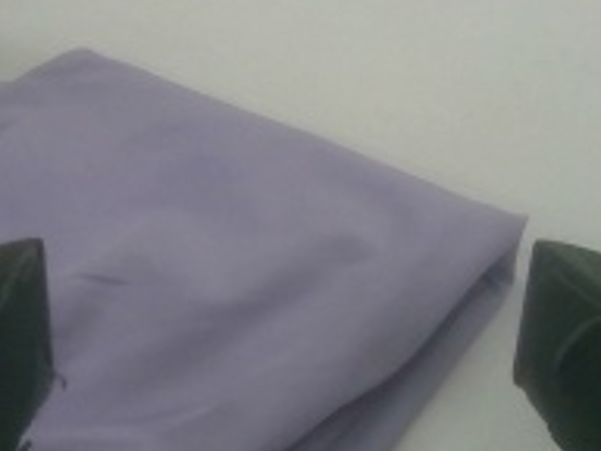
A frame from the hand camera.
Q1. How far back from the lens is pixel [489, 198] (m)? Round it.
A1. about 0.24 meters

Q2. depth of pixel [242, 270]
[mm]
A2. about 186 millimeters

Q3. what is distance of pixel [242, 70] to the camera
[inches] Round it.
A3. about 12 inches

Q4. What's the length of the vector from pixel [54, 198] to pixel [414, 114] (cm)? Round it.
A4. about 14 centimeters

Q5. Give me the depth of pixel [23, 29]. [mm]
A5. about 333 millimeters

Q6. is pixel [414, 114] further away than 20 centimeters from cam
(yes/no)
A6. yes

